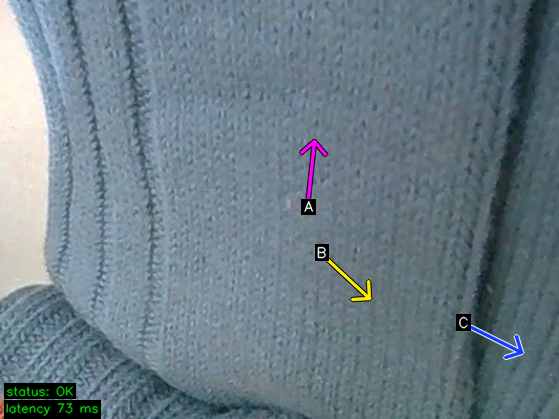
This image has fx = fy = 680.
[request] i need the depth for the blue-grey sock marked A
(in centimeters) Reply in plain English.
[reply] I'd estimate 7.5 centimeters.
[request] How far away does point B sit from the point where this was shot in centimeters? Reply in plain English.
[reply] Approximately 7.8 centimeters.
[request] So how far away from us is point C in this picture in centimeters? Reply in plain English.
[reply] Estimated at 7.2 centimeters.
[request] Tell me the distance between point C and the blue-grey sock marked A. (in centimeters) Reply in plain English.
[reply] That's roughly 3.2 centimeters.
